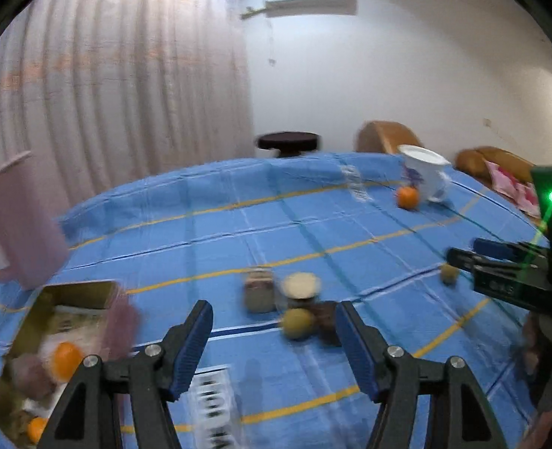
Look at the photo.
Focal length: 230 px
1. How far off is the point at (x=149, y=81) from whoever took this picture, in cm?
It's 100.5 centimeters away.
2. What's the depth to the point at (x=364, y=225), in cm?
Looks like 32.6 centimeters.
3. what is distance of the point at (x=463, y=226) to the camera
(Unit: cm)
It's roughly 31.2 centimeters from the lens.
